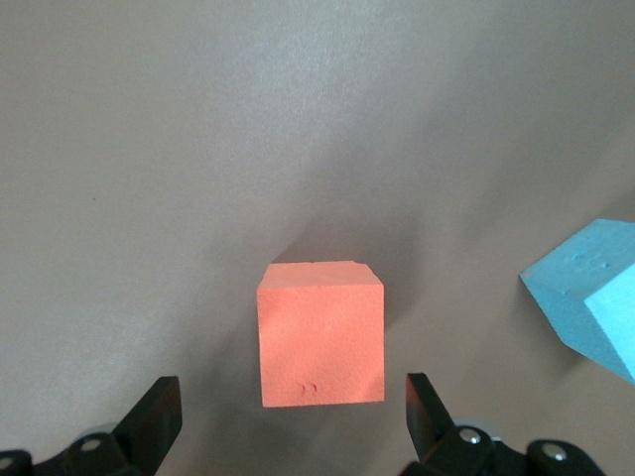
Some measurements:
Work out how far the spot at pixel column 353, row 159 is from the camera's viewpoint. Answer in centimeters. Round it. 23 centimeters from the camera.
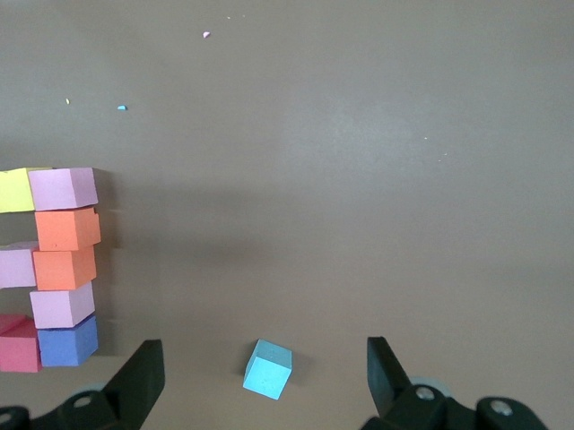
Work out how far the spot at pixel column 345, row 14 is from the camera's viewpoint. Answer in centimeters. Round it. 52 centimeters from the camera.
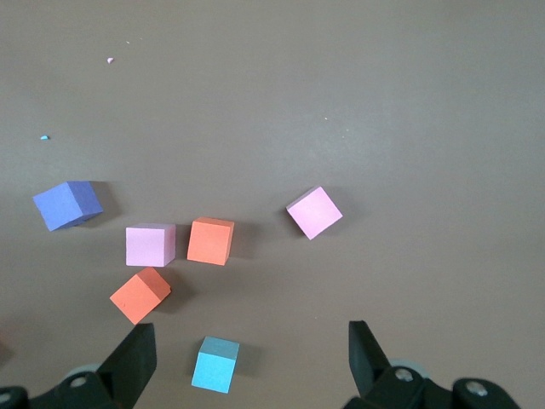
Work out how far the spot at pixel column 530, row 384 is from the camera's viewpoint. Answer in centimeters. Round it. 59 centimeters from the camera.
